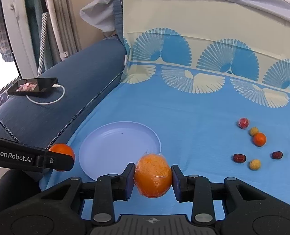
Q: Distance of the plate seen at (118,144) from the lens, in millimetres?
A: 437 mm or so.
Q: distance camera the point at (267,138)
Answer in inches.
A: It's 15.8 in away.
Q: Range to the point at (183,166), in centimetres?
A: Its depth is about 37.0 cm.
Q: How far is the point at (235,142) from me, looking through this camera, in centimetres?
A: It's about 40.8 cm away.
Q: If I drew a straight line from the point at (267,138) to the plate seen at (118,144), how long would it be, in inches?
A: They're about 16.7 in apart.
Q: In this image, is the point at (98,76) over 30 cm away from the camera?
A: yes
